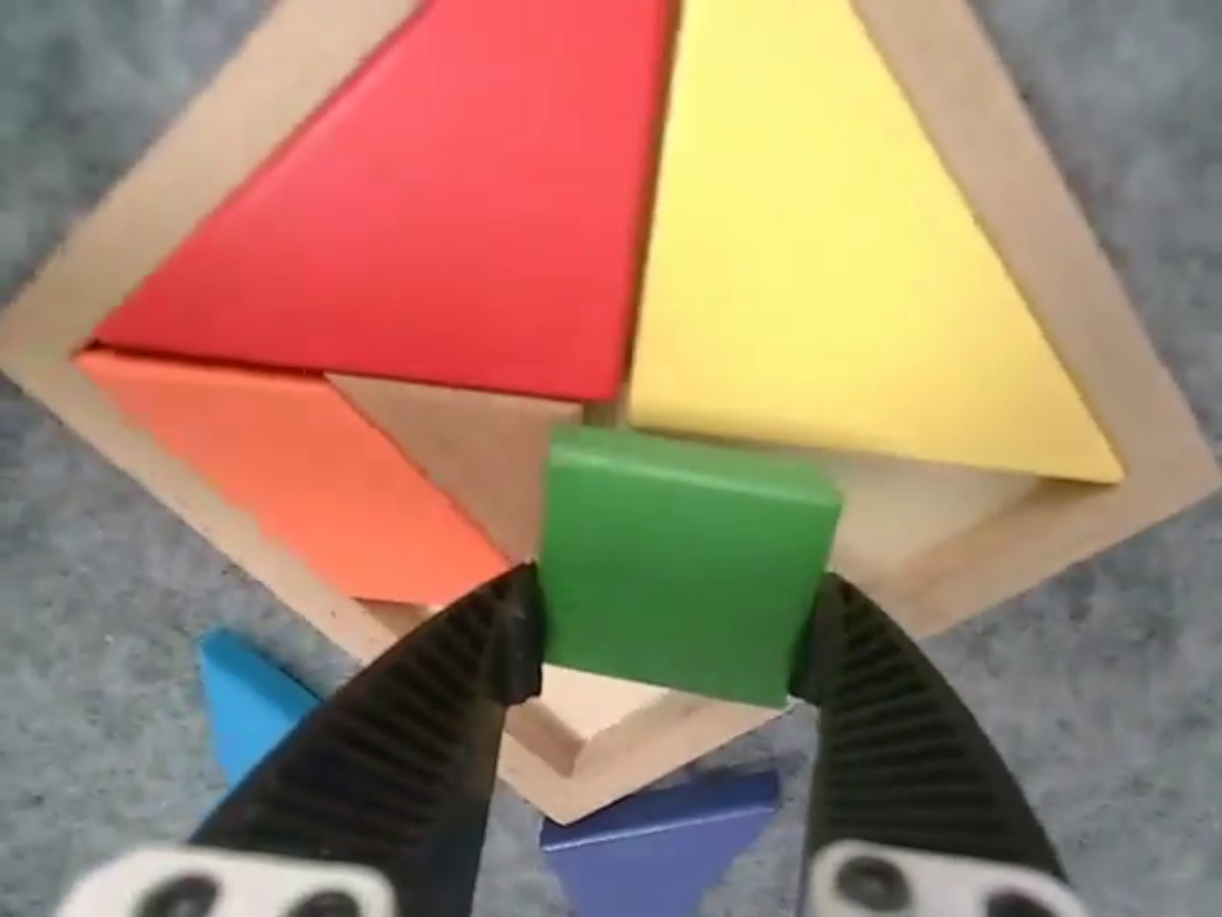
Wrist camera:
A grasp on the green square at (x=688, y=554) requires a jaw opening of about 0.04 m.
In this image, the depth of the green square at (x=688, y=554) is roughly 0.11 m.
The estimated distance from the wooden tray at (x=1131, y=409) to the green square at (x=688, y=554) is 0.06 m.
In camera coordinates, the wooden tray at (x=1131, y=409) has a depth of 0.12 m.
